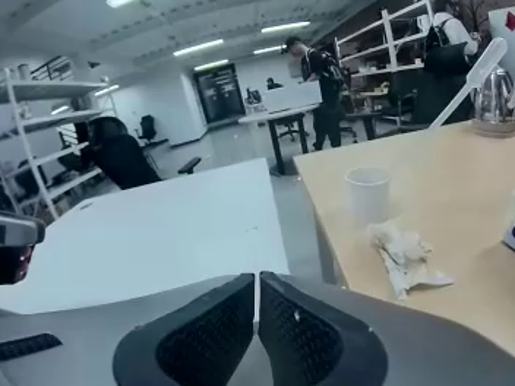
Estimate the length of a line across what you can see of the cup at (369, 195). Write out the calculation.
Real span ≈ 5.6 cm
Edges: (350, 199), (388, 193)
Span in the image = √((388 - 350)² + (199 - 193)²) = 38 px
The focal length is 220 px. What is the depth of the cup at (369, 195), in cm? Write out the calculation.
Distance from the camera = focal length · real span / span in the image = 220 · 5.6 / 38 = 32.4 cm
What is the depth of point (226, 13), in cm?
406.6
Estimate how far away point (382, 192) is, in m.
0.292
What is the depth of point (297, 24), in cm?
473.7
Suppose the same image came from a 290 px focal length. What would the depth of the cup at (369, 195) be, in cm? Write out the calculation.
Distance from the camera = focal length · real span / span in the image = 290 · 5.6 / 38 = 42.7 cm
